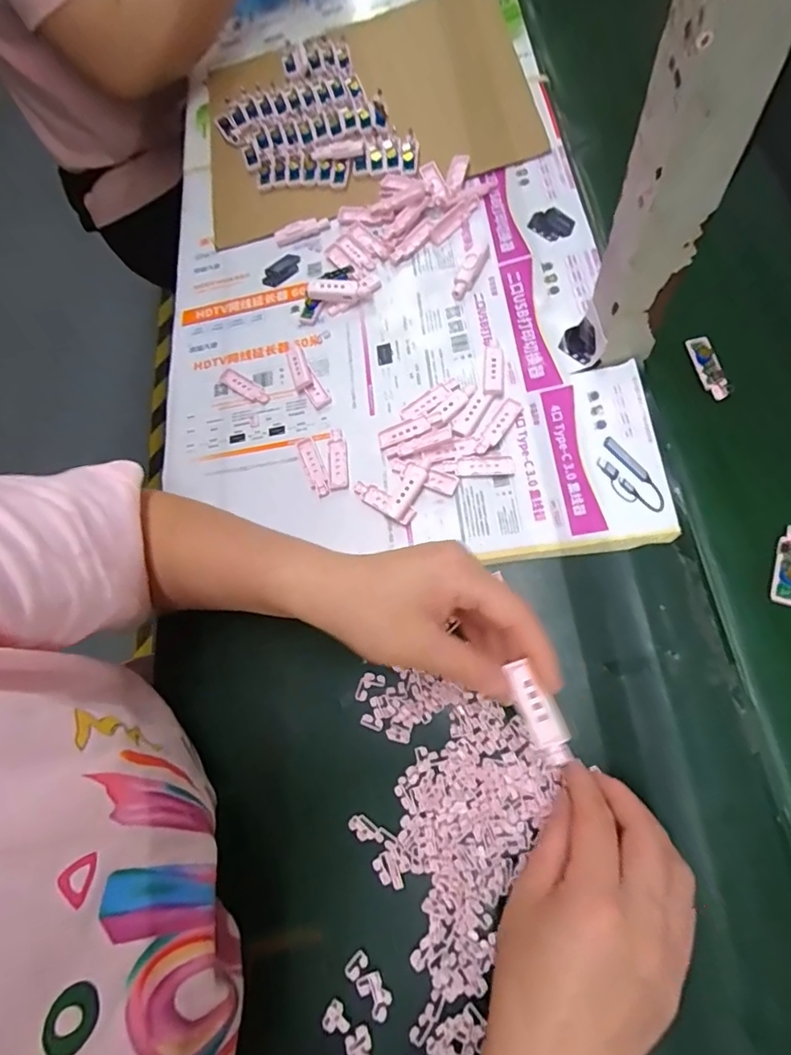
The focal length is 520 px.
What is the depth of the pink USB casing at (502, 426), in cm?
40.3
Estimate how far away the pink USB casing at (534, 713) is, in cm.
26.8
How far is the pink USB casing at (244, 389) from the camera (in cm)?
46.8
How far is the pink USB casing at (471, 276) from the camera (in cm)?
45.8
